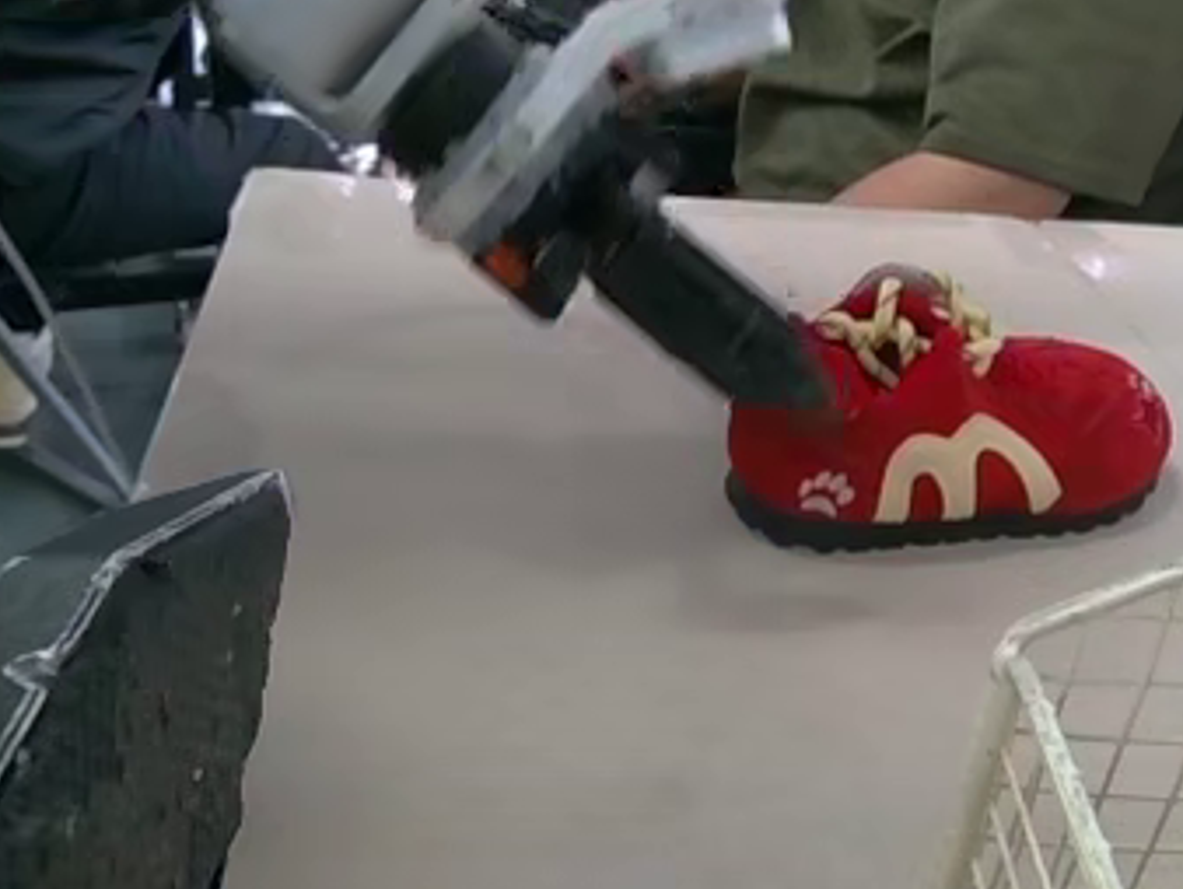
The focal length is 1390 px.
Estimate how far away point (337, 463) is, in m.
0.424
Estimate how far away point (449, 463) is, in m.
0.431
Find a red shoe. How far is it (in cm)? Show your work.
Position in the image: (967, 432)
Opposite edges: (937, 281), (956, 539)
Span in the image = sqrt((956 - 937)^2 + (539 - 281)^2) = 259 px
True span ≈ 7.8 cm
Depth = focal length * true span / span in the image = 1390 * 7.8 / 259 = 41.9 cm
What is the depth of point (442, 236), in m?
0.366
